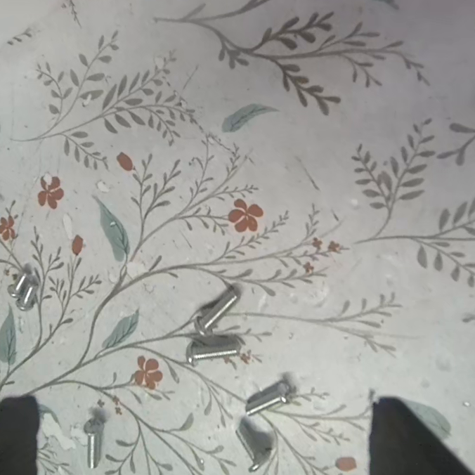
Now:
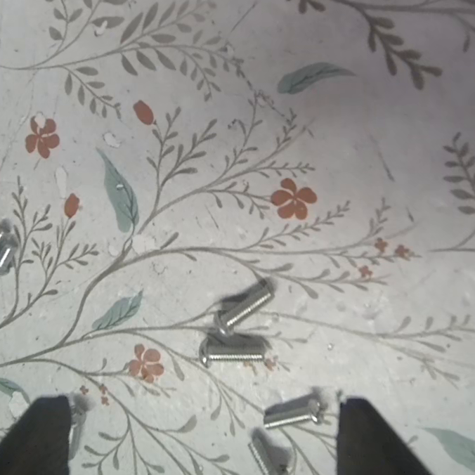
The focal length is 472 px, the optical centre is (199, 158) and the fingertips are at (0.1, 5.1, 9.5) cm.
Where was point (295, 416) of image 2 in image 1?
[269, 400]
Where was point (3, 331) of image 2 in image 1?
[32, 360]
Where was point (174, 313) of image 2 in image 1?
[165, 325]
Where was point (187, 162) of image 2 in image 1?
[161, 197]
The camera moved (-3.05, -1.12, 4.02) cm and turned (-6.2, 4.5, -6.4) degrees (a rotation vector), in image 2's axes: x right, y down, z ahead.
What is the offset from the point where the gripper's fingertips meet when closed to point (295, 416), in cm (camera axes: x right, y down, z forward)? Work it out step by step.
In image 1: (269, 400)
Lens distortion: small
Without the rotation = (269, 400) rotated by (6.2, -4.5, 6.4) degrees = (206, 341)
Disparity in x = 206 - 295 = -89 px
Pixels from centre = 206 - 199 = 7 px
Depth = (focal length * move right - pixels from centre * move ahead) / disparity = (472 * (-3.05) - 7 * 4.02) / (-89) = (-1439.6 - 28.14) / (-89) = -1467.74 / (-89) = 16.5 cm
Right of the camera: about 3.4 cm
Down from the camera: about 8.4 cm
Offset = (right, down, depth) - fingertips = (3.4, 8.4, 16.5) - (0.1, 5.1, 9.5) = (3.3, 3.3, 7.0) cm
Between the fingers? no
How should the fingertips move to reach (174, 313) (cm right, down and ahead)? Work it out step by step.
In image 1: (165, 325)
Lens distortion: small
Without the rotation = (165, 325) rotated by (6.2, -4.5, 6.4) degrees = (114, 264)
Disparity in x = 114 - 174 = -60 px
Pixels from centre = 114 - 199 = -85 px
Depth = (focal length * move right - pixels from centre * move ahead) / disparity = (472 * (-3.05) - (-85) * 4.02) / (-60) = (-1439.6 - (-341.7)) / (-60) = -1097.9 / (-60) = 18.3 cm
Right of the camera: about -1.0 cm
Down from the camera: about 5.6 cm
Offset = (right, down, depth) - fingertips = (-1.0, 5.6, 18.3) - (0.1, 5.1, 9.5) = (-1.1, 0.5, 8.8) cm
Between the fingers? no
